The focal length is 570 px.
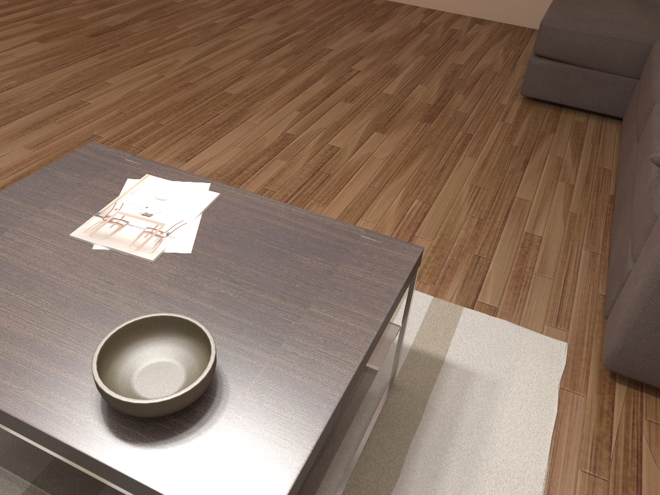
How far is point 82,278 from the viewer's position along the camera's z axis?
1.31m

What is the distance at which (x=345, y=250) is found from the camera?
1467 millimetres

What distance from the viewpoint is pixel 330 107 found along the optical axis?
3515 millimetres

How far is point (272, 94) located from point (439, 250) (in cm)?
174

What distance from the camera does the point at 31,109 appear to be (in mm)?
3198

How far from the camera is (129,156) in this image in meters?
1.76

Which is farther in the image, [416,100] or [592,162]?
[416,100]

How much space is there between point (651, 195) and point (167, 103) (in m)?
2.60

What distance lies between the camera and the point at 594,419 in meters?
1.79

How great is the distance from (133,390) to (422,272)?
1453mm

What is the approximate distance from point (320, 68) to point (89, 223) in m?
2.87

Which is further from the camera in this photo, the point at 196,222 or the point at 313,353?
the point at 196,222

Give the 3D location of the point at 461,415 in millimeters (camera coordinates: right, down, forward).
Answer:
(403, 516, 1758)

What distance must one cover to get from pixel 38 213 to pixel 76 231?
0.15 meters

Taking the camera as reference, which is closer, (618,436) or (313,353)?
(313,353)

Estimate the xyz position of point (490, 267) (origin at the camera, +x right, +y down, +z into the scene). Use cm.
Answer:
(67, 8, 236)

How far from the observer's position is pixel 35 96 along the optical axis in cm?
333

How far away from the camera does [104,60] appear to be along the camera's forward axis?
384 centimetres

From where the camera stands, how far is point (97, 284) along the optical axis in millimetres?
1299

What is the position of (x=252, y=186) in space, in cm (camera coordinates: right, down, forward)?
(-37, -29, 273)

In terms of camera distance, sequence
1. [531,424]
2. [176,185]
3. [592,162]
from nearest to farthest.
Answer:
1. [176,185]
2. [531,424]
3. [592,162]

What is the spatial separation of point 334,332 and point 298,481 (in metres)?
0.34

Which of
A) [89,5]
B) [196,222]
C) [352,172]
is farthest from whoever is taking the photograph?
[89,5]
